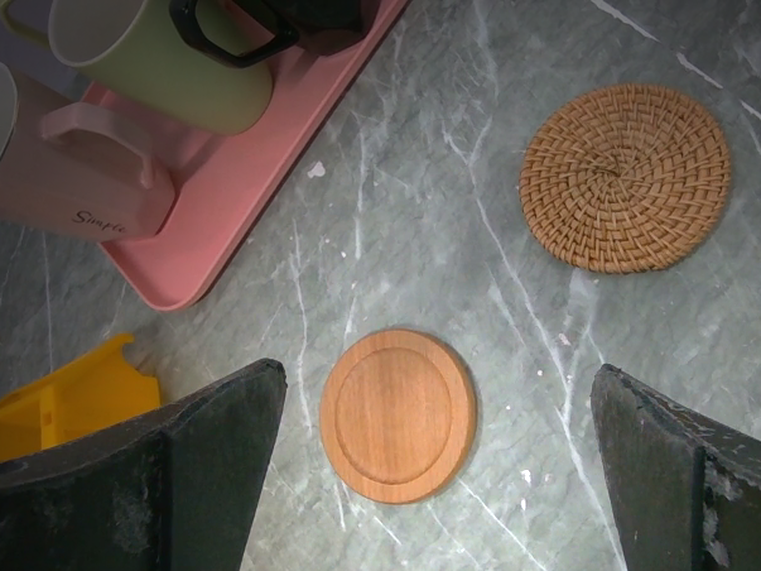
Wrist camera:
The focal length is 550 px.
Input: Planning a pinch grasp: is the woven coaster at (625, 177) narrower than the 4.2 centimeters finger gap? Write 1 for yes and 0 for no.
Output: 0
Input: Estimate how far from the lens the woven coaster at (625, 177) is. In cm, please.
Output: Approx. 26.0 centimeters.
